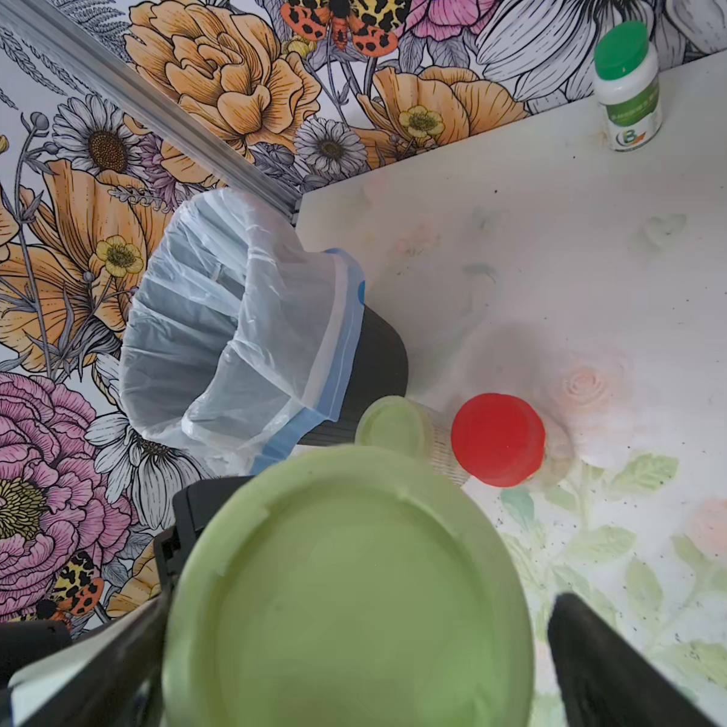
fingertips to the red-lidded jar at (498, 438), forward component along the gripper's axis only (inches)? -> 8.1 in.
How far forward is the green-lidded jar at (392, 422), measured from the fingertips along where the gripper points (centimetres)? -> 26.2 cm.
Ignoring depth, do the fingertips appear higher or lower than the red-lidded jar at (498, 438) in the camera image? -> Lower.
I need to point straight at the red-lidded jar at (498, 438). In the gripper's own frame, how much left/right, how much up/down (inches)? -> Right: 4.1 in, then down: 3.7 in.
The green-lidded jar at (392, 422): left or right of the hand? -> Right.
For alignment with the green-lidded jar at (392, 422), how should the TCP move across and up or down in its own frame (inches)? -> Right: 0.9 in, then down: 4.5 in.
